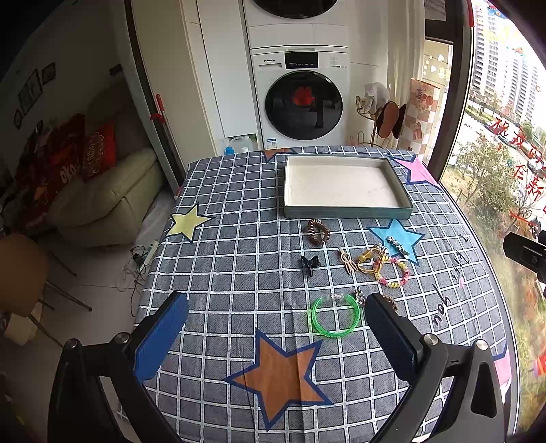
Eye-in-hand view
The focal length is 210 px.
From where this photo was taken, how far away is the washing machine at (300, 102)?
112.1 cm

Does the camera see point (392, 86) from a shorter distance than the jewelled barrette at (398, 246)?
No

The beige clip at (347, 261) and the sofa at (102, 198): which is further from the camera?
The sofa

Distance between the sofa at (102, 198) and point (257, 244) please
91.5 cm

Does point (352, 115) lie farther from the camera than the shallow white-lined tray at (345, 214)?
Yes

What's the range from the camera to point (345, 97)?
108.6 cm

